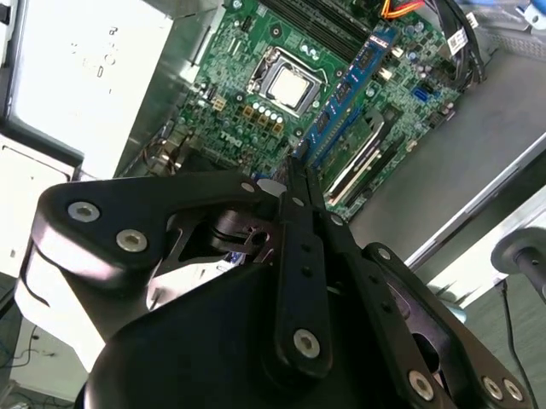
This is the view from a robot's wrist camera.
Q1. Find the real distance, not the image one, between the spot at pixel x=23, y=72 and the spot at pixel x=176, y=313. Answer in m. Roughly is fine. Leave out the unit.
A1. 0.23

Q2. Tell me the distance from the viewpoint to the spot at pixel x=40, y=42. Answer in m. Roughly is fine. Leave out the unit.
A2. 0.20

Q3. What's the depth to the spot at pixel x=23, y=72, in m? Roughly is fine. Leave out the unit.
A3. 0.21

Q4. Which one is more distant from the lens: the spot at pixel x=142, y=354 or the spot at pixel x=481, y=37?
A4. spot at pixel x=481, y=37

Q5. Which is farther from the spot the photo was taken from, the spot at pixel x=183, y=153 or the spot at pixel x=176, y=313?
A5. spot at pixel x=183, y=153

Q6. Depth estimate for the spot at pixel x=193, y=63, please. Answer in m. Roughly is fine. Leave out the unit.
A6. 0.34

